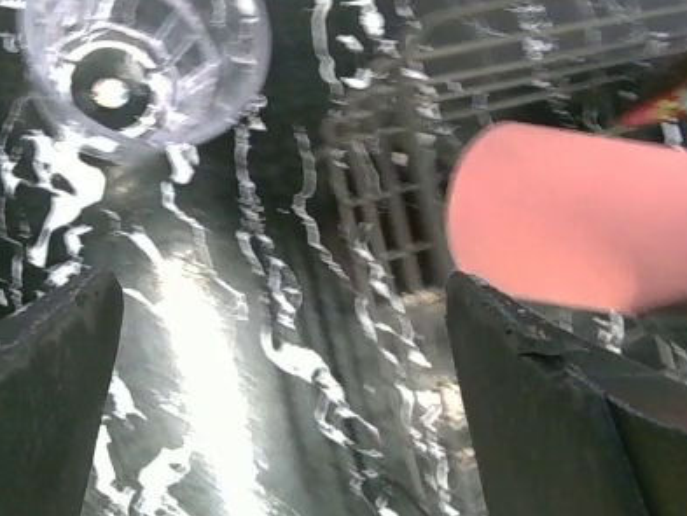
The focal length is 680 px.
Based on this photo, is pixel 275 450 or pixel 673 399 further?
pixel 275 450

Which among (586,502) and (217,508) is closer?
(586,502)

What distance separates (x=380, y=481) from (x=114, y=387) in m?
0.146

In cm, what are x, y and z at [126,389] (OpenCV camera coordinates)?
(-9.7, 5.8, 30.3)

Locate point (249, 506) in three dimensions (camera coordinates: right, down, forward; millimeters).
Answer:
(-45, 117, 329)

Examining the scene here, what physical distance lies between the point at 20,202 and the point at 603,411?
0.266m

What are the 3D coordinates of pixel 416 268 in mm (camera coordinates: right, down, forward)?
(39, 5, 377)

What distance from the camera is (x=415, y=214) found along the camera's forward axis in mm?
377

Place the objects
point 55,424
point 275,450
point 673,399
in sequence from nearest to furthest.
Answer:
point 673,399, point 55,424, point 275,450

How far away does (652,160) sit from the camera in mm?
263

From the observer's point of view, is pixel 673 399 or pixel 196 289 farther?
pixel 196 289

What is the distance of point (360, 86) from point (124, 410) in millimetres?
202

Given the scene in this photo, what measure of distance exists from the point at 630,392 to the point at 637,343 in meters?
0.395

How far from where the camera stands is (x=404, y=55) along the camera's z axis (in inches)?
14.83

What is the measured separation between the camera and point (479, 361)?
0.132 m

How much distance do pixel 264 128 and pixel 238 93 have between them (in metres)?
0.098

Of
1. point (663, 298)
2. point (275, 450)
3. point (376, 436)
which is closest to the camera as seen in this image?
point (663, 298)

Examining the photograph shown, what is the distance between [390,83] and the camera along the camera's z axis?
372 mm

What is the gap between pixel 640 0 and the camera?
0.470 m

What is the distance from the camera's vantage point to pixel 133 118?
1.003 feet

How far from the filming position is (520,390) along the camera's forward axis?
0.362 ft

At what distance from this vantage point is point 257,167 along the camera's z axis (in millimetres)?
335

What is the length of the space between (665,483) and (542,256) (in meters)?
0.228
